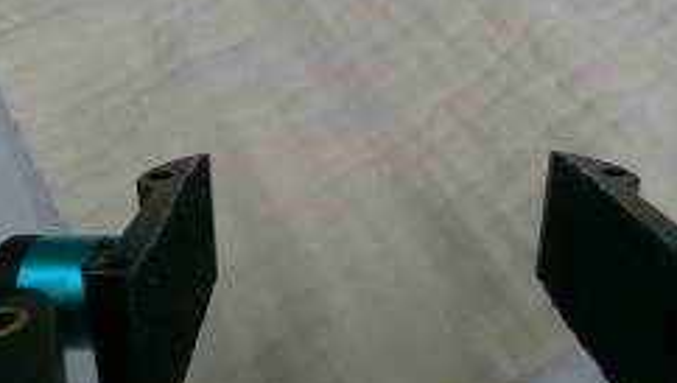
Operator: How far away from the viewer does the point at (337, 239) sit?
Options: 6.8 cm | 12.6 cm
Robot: 12.6 cm
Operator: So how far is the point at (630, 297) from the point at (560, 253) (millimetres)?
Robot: 17 mm
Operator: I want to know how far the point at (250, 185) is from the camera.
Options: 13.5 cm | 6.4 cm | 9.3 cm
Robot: 13.5 cm
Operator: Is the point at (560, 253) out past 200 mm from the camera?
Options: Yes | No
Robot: No
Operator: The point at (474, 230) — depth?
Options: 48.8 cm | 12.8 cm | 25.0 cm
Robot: 12.8 cm
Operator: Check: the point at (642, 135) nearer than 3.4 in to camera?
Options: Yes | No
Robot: No
